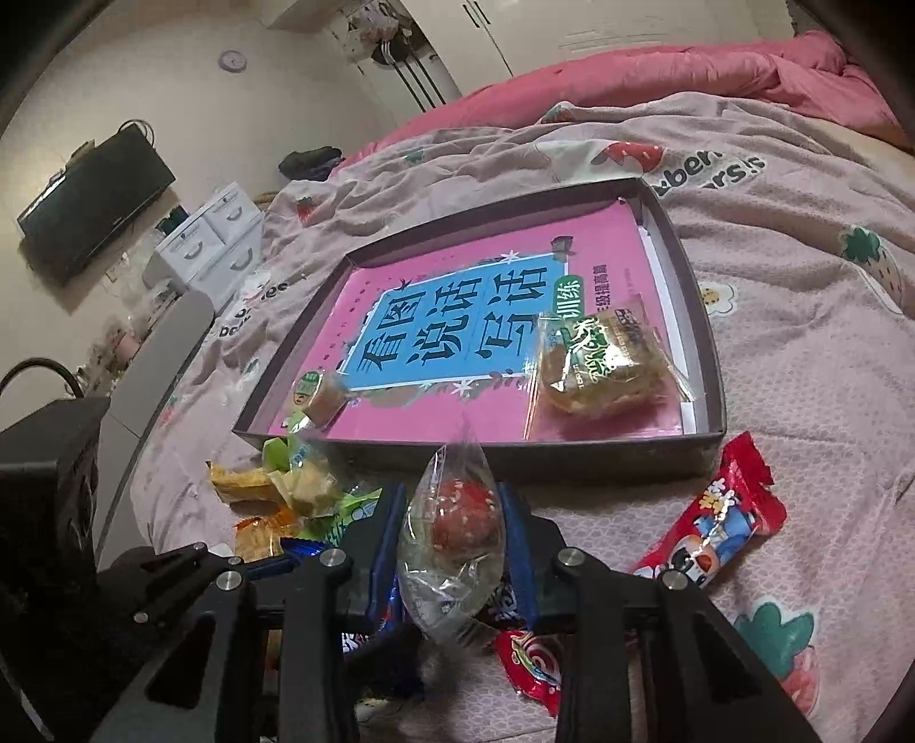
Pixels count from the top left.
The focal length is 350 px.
In this photo, of the red round sweet seen at (465, 527) and the tray, the one closer to the camera is the red round sweet.
The span of the red round sweet seen at (465, 527) from edge to edge is 19 mm.
